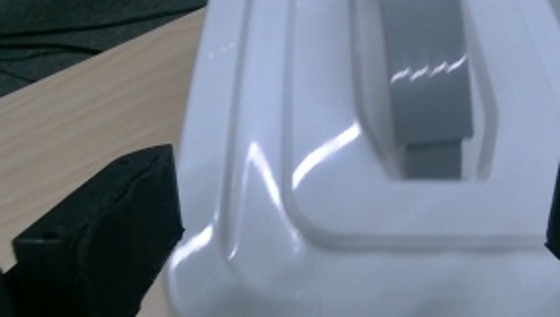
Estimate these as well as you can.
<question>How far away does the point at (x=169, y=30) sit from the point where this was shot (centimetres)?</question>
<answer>37.1</answer>
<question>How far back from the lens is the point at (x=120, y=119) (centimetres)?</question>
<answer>32.4</answer>
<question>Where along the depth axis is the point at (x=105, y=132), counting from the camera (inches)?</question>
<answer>12.6</answer>
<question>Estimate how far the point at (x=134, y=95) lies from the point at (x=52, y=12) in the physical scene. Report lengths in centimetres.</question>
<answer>128.3</answer>
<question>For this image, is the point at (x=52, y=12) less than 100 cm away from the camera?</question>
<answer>no</answer>
